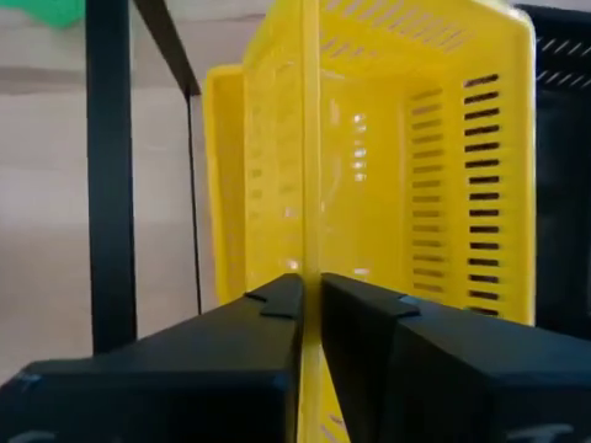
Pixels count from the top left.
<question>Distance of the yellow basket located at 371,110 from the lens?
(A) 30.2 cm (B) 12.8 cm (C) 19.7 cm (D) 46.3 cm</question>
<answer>C</answer>
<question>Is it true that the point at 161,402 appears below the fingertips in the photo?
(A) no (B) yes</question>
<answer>B</answer>
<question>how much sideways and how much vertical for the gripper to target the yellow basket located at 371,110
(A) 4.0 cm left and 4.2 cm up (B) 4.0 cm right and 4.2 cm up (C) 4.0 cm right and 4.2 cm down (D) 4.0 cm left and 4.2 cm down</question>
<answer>B</answer>
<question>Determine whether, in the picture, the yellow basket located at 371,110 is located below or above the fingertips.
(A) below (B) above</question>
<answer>B</answer>
